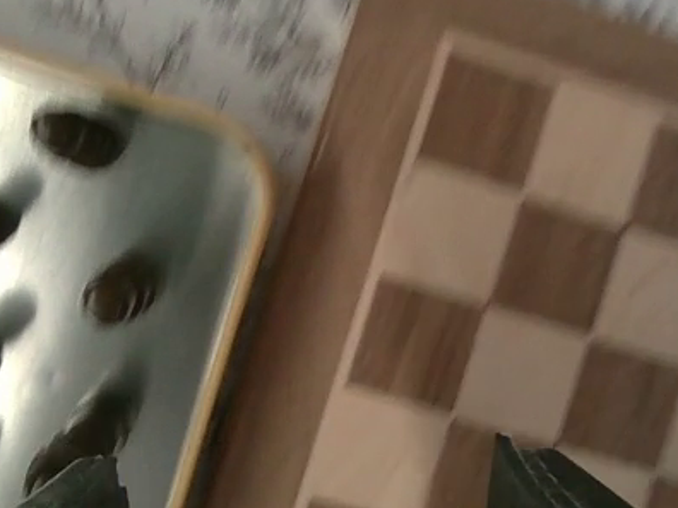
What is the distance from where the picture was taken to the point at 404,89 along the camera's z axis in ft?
0.623

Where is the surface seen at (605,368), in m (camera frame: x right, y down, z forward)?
(0.071, 0.031, 0.201)

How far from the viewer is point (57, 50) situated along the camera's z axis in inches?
7.94

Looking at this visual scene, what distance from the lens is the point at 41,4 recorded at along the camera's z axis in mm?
200

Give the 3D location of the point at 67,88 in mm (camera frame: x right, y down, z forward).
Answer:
(-75, -46, 199)

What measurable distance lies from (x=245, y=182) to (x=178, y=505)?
89 mm

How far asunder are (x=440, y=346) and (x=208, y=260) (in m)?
0.068

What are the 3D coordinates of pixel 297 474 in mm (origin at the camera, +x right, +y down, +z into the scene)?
(-11, 58, 194)

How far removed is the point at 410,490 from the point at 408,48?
11.6cm

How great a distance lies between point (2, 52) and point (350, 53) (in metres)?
0.091

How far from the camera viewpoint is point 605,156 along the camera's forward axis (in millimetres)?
197

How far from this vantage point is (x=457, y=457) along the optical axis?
19.9cm

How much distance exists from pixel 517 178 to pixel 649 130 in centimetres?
3.8

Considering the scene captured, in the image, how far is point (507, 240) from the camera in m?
0.196

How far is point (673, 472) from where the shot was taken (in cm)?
20.6

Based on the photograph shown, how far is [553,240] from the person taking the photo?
197 millimetres

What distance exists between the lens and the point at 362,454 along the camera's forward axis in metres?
0.195

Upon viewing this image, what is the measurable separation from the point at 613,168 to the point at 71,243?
0.149 meters
